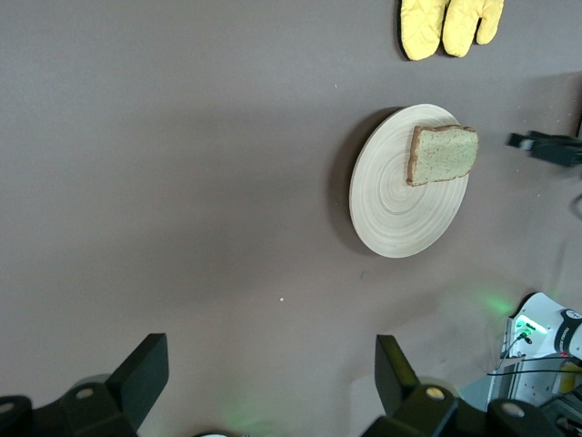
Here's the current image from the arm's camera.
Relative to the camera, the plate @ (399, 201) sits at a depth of 70.7 centimeters.
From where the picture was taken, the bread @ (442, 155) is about 68.2 centimeters away.
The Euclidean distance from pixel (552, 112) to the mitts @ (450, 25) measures 45.3 centimeters.
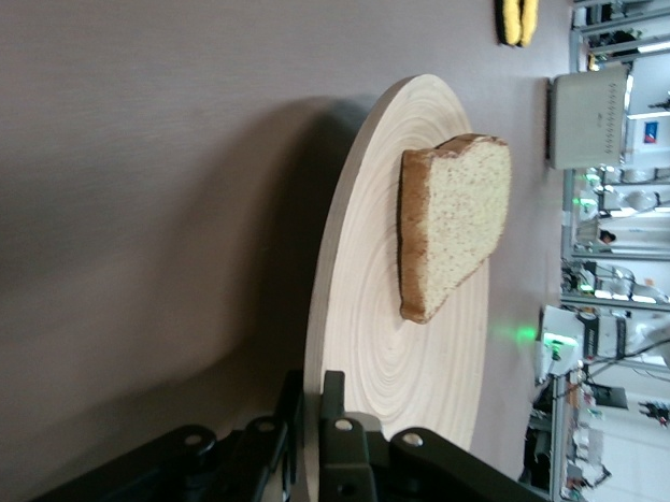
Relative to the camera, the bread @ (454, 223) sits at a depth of 26.5 centimeters.
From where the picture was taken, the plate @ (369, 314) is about 22.9 centimeters away.
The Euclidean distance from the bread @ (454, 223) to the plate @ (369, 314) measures 8.5 centimeters.
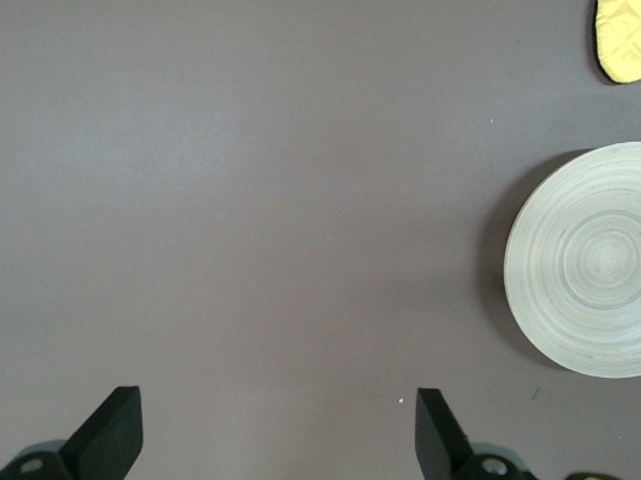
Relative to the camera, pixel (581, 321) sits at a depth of 61.2 centimeters.
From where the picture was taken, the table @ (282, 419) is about 64.7 centimeters away.
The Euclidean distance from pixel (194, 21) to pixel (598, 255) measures 59.6 centimeters.
